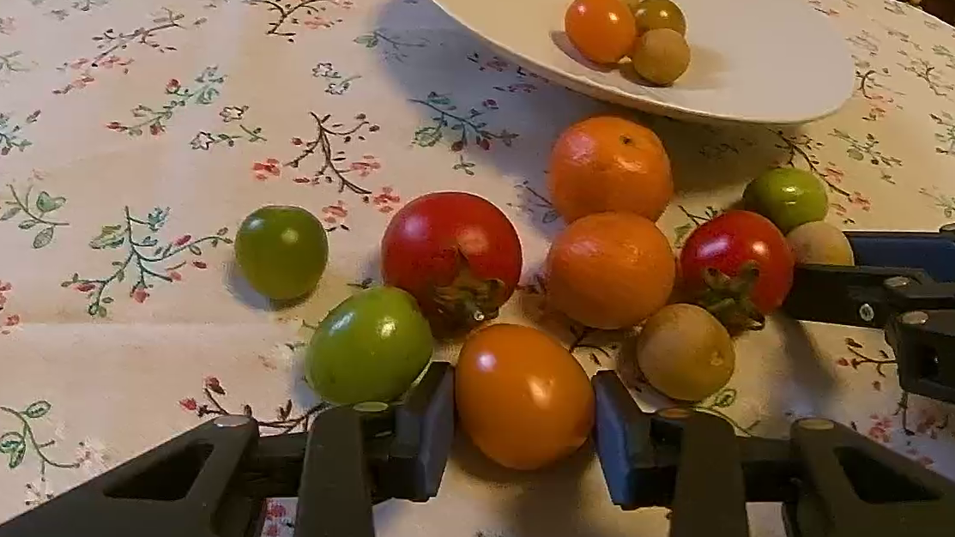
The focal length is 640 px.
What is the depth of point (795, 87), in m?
0.263
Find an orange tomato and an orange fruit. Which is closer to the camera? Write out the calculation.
Orange tomato: at (524, 397), depth ≈ 13.8 cm
Orange fruit: at (610, 165), depth ≈ 19.8 cm
Depths: 13.8 < 19.8
Closer to the camera: orange tomato
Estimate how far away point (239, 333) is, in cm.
17.0
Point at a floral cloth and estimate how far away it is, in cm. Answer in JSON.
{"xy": [62, 177], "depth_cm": 19.4}
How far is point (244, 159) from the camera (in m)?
0.215
